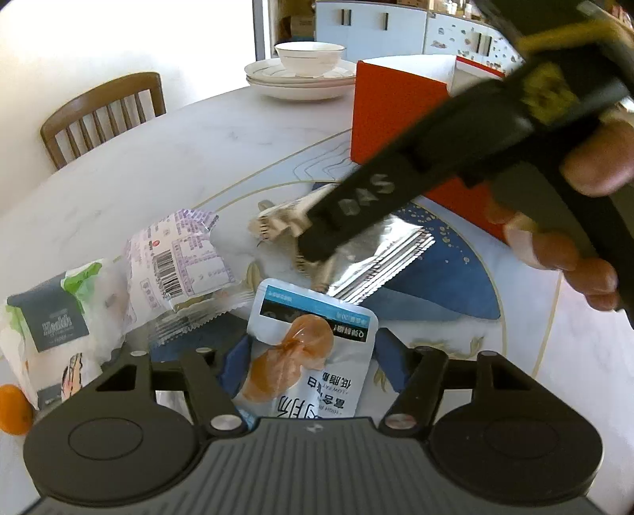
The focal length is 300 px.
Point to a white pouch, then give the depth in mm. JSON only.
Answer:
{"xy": [314, 357], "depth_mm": 137}

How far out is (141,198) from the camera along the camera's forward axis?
0.842ft

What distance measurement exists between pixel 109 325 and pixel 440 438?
0.164 metres

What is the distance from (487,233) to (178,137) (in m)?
0.381

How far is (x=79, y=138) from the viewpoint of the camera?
69.8cm

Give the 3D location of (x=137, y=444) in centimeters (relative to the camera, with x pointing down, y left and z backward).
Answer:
(3.8, 3.7, -4.6)

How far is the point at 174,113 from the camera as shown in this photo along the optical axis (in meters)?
0.415

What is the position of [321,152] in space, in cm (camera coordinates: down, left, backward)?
(-12.0, -0.8, -30.5)

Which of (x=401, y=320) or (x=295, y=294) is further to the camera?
(x=401, y=320)

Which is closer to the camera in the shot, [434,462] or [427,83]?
[434,462]

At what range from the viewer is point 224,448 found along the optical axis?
50 millimetres

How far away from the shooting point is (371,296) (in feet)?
0.606

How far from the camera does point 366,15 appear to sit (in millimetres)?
1570

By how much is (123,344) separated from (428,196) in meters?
0.266

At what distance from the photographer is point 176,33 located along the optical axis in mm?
744

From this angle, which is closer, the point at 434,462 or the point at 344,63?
the point at 434,462

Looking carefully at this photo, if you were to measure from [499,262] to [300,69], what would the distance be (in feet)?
1.287

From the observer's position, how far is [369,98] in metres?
0.232
